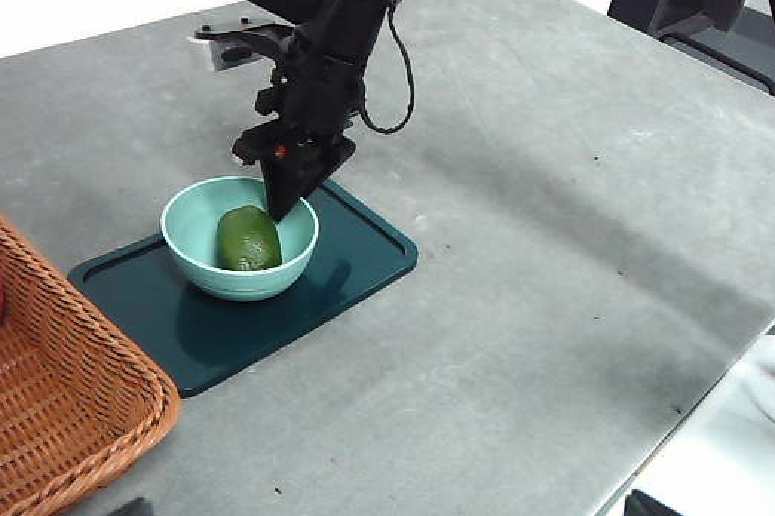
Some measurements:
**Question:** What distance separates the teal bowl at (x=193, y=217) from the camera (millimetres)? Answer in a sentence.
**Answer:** The teal bowl at (x=193, y=217) has a depth from the camera of 551 millimetres.

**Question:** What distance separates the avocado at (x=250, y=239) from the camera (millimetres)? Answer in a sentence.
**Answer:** The avocado at (x=250, y=239) has a depth from the camera of 534 millimetres.

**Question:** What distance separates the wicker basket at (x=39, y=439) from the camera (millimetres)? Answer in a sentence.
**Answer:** The wicker basket at (x=39, y=439) has a depth from the camera of 440 millimetres.

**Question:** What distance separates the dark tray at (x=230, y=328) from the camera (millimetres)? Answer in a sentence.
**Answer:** The dark tray at (x=230, y=328) has a depth from the camera of 534 millimetres.

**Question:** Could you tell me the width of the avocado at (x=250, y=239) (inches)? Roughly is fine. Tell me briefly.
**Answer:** The breadth of the avocado at (x=250, y=239) is about 2 inches.

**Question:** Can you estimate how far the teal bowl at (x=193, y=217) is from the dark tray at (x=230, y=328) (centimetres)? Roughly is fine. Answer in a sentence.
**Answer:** The 3D distance between the dark tray at (x=230, y=328) and the teal bowl at (x=193, y=217) comes to 10 centimetres.

